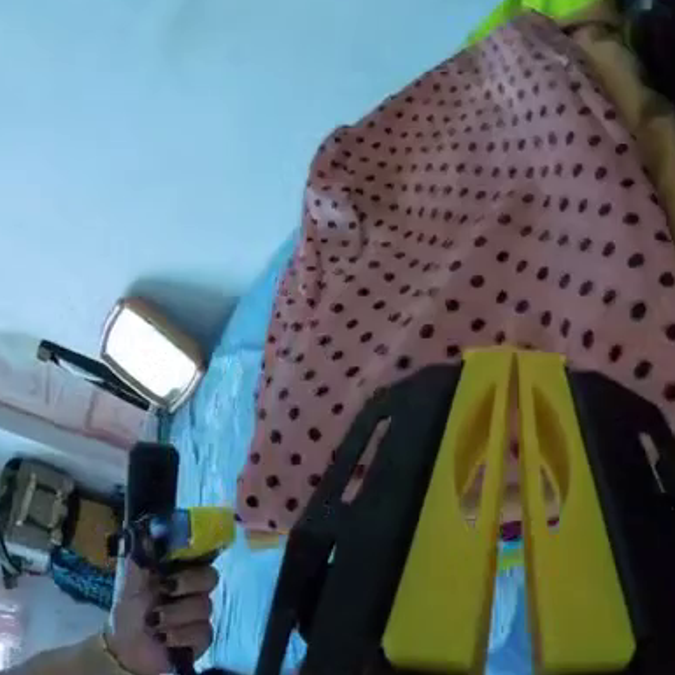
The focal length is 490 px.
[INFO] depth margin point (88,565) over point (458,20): 170.7 cm
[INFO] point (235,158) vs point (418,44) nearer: Point (418,44)
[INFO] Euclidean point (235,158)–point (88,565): 248.2 cm
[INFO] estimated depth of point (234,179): 116.7 cm
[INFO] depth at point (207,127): 106.8 cm
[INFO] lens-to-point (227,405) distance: 120.6 cm
